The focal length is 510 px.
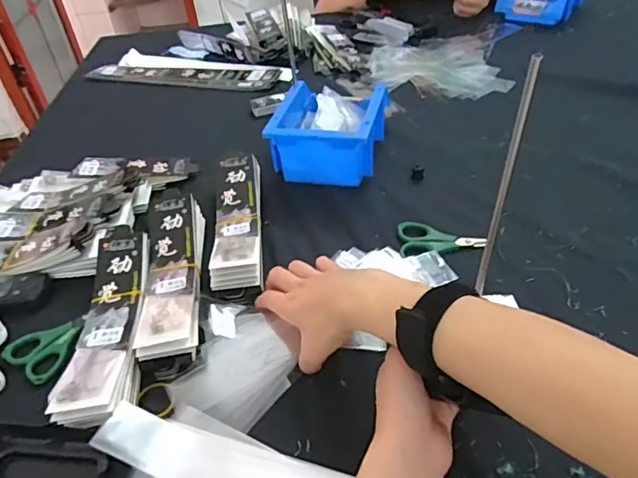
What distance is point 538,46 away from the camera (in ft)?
3.005

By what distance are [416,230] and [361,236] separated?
0.195ft

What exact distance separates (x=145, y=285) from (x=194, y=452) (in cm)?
18.1

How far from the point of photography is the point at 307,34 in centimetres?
97.9

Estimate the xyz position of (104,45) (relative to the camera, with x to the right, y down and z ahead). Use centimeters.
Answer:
(-46.6, -42.0, 111.5)

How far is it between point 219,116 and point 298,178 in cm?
29.8

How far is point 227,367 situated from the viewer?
44.1 centimetres

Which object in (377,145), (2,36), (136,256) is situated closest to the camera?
(136,256)

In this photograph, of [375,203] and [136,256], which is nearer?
[136,256]

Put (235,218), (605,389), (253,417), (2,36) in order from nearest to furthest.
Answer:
1. (605,389)
2. (253,417)
3. (235,218)
4. (2,36)

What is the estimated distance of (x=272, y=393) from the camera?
0.420 metres

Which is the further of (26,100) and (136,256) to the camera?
(26,100)

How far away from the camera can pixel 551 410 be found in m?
0.249

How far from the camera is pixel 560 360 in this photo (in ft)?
0.813

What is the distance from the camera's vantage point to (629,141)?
64.9 centimetres

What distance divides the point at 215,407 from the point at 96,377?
9.7 centimetres

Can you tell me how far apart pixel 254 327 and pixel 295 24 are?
743 mm

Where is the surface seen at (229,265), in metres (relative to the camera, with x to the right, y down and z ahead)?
(-0.086, 0.026, 0.494)

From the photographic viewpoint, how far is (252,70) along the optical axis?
0.900m

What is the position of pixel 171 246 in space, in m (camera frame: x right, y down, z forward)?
(-0.155, 0.008, 0.538)

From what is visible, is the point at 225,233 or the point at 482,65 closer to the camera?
the point at 225,233

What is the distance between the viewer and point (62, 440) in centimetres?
39.4

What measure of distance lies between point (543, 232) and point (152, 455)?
0.431 m
